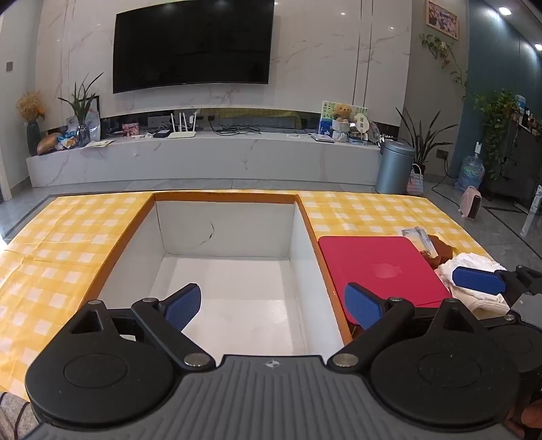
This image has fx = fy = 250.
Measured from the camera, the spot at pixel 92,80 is 1.46 metres away.
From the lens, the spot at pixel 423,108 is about 1.85 metres away.
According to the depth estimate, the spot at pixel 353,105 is 1.81 metres from the camera.
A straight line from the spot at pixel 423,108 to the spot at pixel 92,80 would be 2.93 metres long.
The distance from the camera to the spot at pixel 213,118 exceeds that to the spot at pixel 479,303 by 1.56 metres.
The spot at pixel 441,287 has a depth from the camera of 0.20 metres.
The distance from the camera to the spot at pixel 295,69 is 1.66 metres.
